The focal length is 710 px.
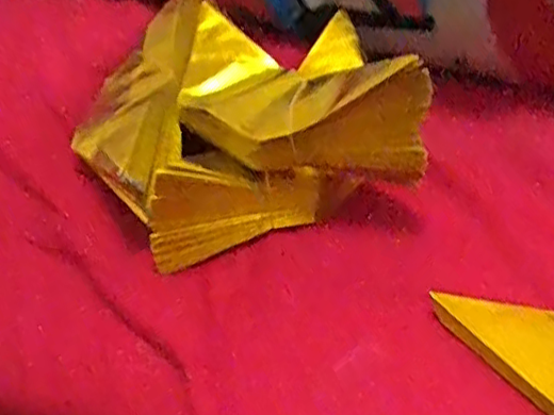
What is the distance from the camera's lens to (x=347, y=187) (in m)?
0.354

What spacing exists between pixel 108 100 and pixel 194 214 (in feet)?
0.356

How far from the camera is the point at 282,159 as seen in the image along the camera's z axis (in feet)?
1.134

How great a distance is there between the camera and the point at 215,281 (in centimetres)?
36.1

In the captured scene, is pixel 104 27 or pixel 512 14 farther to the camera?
pixel 512 14

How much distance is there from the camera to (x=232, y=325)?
0.357m

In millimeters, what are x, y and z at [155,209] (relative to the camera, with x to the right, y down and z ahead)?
(-60, 1, 352)

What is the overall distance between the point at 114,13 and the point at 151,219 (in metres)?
0.102

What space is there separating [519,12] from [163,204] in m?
0.212

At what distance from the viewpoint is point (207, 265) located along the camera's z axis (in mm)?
361

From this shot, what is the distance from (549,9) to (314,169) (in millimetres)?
158

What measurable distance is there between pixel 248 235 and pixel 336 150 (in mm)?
62

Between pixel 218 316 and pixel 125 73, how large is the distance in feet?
0.497

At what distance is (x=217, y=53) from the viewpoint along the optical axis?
1.379 ft

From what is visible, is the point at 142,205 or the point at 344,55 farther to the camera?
the point at 344,55

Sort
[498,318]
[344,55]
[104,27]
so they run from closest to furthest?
1. [498,318]
2. [104,27]
3. [344,55]

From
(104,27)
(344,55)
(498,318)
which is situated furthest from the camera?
(344,55)

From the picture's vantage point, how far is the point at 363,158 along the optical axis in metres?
0.349

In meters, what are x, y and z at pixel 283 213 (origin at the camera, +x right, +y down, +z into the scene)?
(0.003, 0.003, 0.357)

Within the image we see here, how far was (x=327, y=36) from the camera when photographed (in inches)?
16.45

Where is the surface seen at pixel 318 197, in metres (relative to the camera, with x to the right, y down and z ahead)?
(0.020, -0.005, 0.357)

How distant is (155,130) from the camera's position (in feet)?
1.300

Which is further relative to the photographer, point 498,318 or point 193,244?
point 193,244
